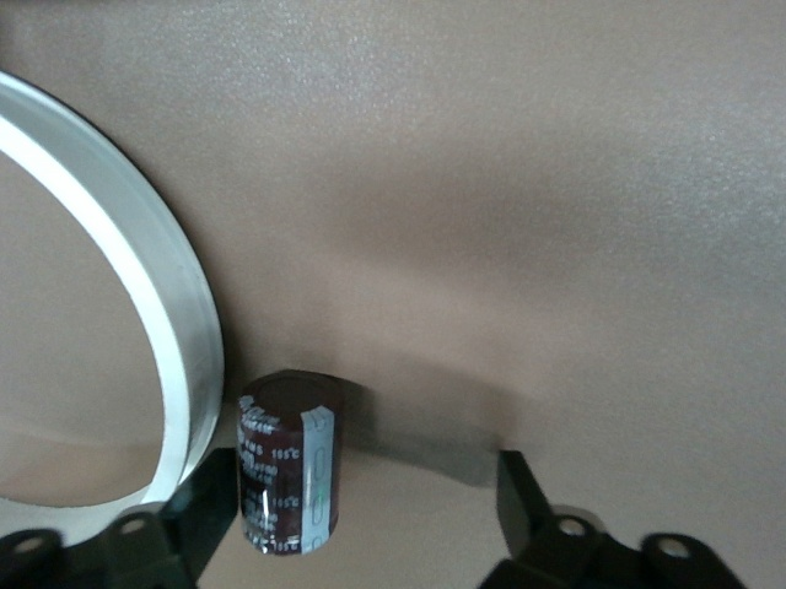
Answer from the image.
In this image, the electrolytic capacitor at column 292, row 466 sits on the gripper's left.
